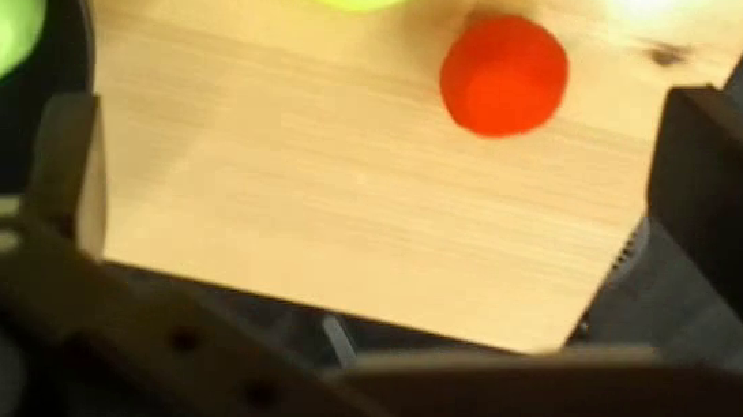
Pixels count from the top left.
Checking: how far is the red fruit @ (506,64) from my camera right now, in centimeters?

34.1 centimeters.

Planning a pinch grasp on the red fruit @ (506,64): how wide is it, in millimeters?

41 millimeters.

